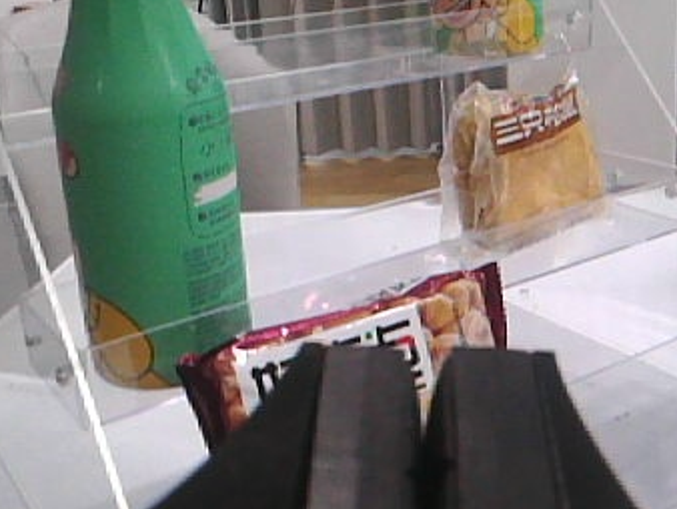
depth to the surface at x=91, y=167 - 0.373 meters
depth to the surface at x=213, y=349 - 0.369 meters
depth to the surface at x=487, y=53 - 0.538 meters
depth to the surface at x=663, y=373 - 0.585 meters
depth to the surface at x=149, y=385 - 0.397 meters
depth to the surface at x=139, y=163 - 0.369 meters
